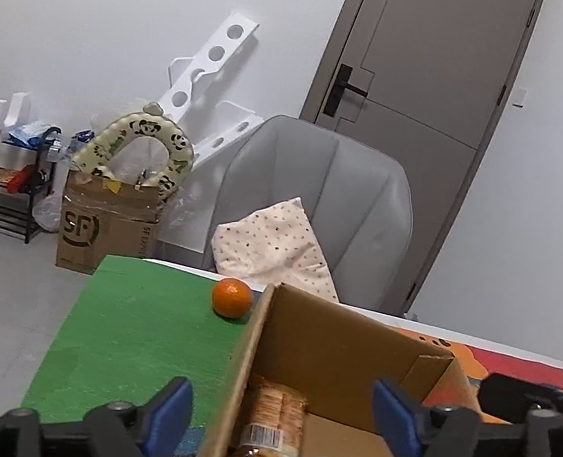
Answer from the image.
| depth reading for pixel (253, 162) (centimetres) | 103 |
| nearest to cam (pixel (371, 329)|pixel (396, 69)) | pixel (371, 329) |
| closer to camera (pixel (244, 177) vs pixel (106, 286)) | pixel (106, 286) |
| more distant: pixel (239, 109) or pixel (259, 224) | pixel (239, 109) |
| Euclidean distance pixel (371, 329) to pixel (106, 286) (centimetres) | 27 |
